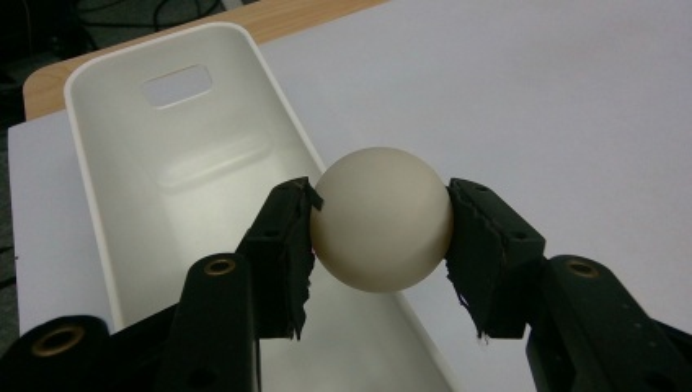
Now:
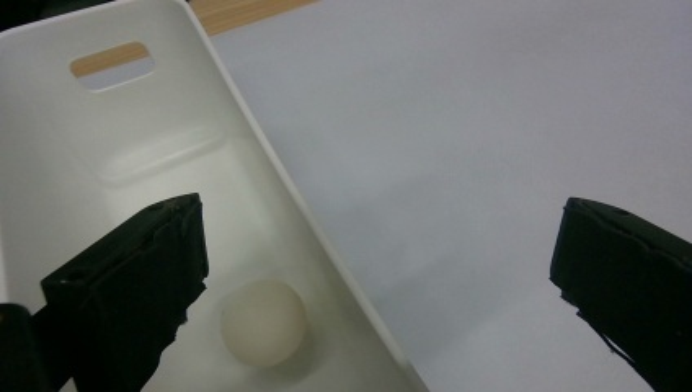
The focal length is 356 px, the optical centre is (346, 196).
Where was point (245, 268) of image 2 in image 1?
hidden
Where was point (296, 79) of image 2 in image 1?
[335, 90]
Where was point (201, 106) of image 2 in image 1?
[250, 119]
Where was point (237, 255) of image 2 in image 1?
hidden
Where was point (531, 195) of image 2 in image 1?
[561, 211]
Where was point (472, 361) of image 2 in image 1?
[499, 369]
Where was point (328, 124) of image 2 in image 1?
[366, 136]
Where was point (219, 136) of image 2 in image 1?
[265, 146]
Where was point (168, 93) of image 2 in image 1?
[222, 108]
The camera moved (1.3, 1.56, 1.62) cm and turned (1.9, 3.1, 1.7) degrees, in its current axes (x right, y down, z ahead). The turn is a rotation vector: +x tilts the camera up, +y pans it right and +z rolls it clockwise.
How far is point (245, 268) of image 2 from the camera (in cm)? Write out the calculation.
In image 1: hidden, so can't triangulate
Depth by eye: about 20.8 cm
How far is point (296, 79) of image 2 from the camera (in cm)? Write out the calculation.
In image 1: (335, 90)
Lens distortion: small
Corrected for the turn = (335, 90) rotated by (-1.9, -3.1, -1.7) degrees = (313, 103)
Parallax in y = 103 - 79 = 24 px
Pixels from centre = 103 - 196 = -93 px
Depth = (focal length * move down - pixels from centre * move ahead) / parallax = (356 * 1.56 - (-93) * 1.62) / 24 = (555.36 - (-150.66)) / 24 = 706.02 / 24 = 29.4 cm
